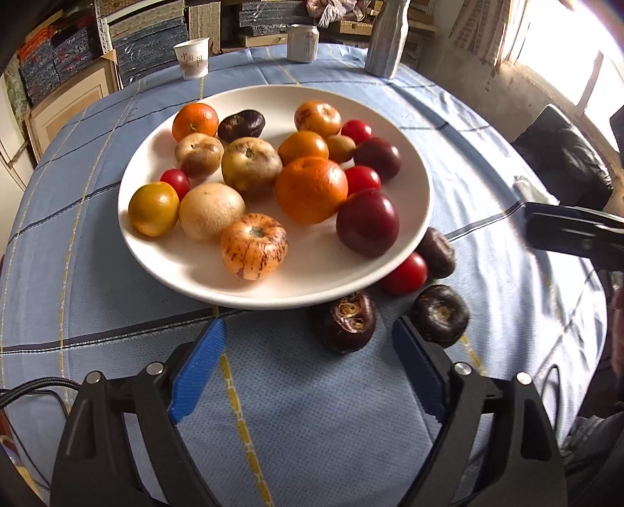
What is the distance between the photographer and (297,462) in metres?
0.100

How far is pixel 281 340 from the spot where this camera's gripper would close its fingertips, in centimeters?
2.4

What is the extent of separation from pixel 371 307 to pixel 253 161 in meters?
0.122

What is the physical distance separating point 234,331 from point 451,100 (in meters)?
0.548

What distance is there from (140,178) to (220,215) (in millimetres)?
102

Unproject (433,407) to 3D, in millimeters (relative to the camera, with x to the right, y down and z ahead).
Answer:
(44, 53, 63)

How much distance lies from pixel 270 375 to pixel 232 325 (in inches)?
1.54

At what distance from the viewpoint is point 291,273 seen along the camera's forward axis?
147 millimetres

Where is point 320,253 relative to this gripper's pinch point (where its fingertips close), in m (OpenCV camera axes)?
(0.008, -0.037, 0.028)

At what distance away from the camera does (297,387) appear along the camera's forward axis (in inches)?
4.94

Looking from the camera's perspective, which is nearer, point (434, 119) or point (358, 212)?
point (358, 212)

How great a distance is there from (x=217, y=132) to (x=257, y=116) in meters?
0.042

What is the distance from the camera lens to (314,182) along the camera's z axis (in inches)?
5.46

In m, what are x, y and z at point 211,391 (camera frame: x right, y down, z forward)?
(-0.058, 0.081, 0.119)

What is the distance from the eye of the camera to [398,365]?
133 millimetres

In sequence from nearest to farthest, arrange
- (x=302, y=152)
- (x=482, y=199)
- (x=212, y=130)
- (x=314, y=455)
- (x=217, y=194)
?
(x=314, y=455), (x=217, y=194), (x=302, y=152), (x=212, y=130), (x=482, y=199)

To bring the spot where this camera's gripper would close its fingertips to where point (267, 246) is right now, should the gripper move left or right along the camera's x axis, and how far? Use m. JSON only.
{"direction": "left", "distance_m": 0.022}

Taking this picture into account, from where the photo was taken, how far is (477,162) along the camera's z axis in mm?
253

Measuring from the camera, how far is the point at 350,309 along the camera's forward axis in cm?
13.1

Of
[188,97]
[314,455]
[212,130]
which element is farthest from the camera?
[188,97]

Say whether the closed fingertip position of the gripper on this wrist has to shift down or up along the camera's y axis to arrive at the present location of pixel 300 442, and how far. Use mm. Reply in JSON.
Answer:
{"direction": "down", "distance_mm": 71}

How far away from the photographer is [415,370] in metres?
0.083

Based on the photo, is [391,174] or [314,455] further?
[391,174]

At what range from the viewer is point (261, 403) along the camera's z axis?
0.119 m

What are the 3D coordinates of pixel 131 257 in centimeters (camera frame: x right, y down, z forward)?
(-14.3, 0.1, 15.5)

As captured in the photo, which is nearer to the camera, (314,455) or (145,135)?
(314,455)

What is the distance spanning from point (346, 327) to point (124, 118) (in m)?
0.456
